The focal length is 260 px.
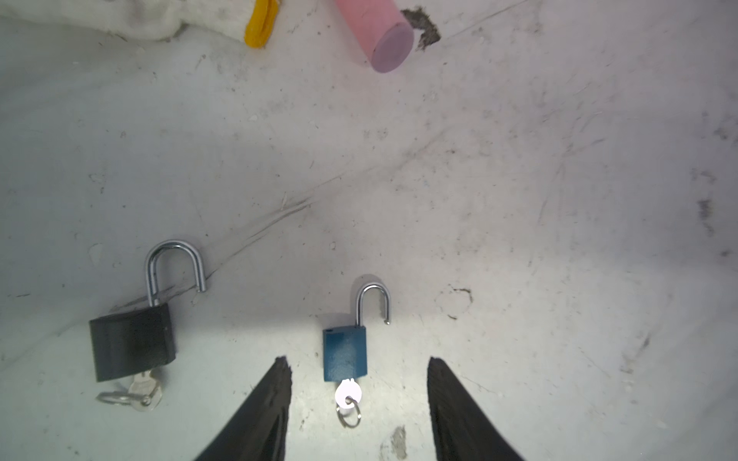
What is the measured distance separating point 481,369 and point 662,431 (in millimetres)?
145

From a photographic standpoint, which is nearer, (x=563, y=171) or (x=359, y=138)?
(x=359, y=138)

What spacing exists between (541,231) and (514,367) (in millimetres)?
86

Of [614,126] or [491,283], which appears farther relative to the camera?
[614,126]

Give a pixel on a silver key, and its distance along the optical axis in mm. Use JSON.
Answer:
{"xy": [348, 393], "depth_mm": 150}

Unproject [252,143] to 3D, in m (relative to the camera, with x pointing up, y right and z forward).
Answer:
(0.045, -0.064, 0.151)

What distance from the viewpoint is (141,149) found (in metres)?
0.143

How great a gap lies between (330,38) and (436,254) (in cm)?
14.3

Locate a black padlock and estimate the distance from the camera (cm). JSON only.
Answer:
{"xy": [131, 345], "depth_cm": 12.7}

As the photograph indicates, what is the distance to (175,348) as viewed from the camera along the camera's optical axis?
0.459 feet

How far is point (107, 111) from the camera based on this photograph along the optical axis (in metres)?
0.141

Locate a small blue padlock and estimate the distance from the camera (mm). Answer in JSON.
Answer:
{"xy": [344, 353], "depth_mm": 142}

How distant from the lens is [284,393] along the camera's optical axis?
0.086 metres

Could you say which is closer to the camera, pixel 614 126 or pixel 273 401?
pixel 273 401

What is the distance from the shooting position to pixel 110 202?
0.139m

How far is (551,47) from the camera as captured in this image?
0.609 ft

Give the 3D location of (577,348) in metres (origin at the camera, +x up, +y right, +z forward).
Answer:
(-0.077, 0.145, 0.175)

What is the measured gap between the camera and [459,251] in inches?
6.56

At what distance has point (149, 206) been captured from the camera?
14.2 centimetres

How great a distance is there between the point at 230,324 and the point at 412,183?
13.2cm
